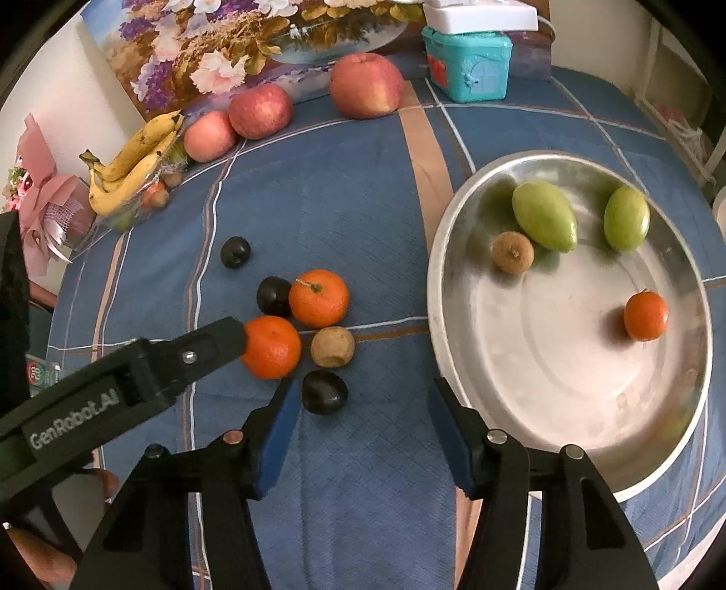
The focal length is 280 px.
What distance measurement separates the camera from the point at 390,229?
7.07 inches

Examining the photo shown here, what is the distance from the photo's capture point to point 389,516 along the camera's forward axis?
0.417ft

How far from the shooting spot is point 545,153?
13.9 centimetres

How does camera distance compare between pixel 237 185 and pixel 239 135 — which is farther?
pixel 239 135

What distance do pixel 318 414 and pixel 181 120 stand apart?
390mm

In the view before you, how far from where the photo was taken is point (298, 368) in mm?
167

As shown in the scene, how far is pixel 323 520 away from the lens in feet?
0.438

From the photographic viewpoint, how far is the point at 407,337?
158mm

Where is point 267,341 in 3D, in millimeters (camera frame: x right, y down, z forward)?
(-52, 16, 148)

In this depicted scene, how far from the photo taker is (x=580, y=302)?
13.8 cm

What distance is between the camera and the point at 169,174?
253mm

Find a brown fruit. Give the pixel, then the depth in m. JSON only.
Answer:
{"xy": [332, 346], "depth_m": 0.149}

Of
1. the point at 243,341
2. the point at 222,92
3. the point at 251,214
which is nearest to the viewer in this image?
the point at 243,341

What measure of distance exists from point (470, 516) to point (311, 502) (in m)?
0.094

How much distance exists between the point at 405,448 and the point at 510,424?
59mm

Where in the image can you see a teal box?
(468, 64)

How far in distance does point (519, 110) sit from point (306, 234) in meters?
0.252

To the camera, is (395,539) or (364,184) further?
(364,184)

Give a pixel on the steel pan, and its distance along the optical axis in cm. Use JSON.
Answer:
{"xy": [454, 254], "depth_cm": 14.4}

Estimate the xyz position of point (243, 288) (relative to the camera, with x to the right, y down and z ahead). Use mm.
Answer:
(-90, -18, 197)
